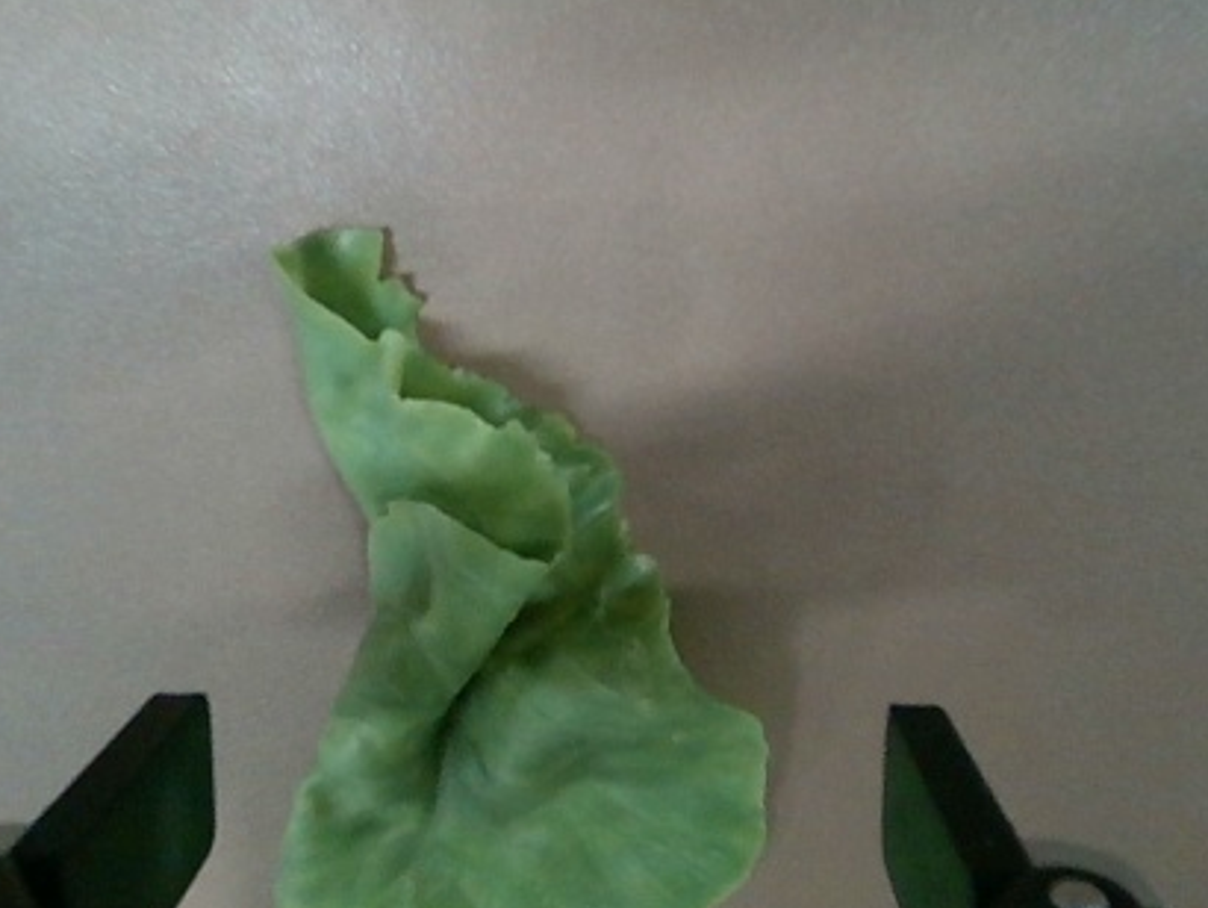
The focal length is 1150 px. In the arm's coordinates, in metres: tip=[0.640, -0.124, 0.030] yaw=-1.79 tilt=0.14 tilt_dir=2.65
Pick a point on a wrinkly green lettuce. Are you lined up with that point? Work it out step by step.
Wrinkly green lettuce: pixel (531, 800)
Where the gripper would land: (557, 715)
Offset right in the picture ≈ -0.005 m
Offset up in the picture ≈ -0.022 m
Picture right, in the arm's axes = (cos(yaw), sin(yaw)) = (cos(-1.79), sin(-1.79)) = (-0.217, -0.976)
Picture up, in the arm's axes = (-sin(yaw), cos(yaw)) = (0.976, -0.217)
Move = offset right * picture right + offset up * picture up = -0.005 * (-0.217, -0.976) + (-0.022) * (0.976, -0.217) = (-0.020, 0.010) m
Goal = tip + move = (0.640, -0.124) + (-0.020, 0.010) = (0.620, -0.114) m
Distance to move = sqrt((-0.020)^2 + 0.010^2) = 0.022 m
Lined up (within 0.02 m)? 0.022 >= 0.02, so no
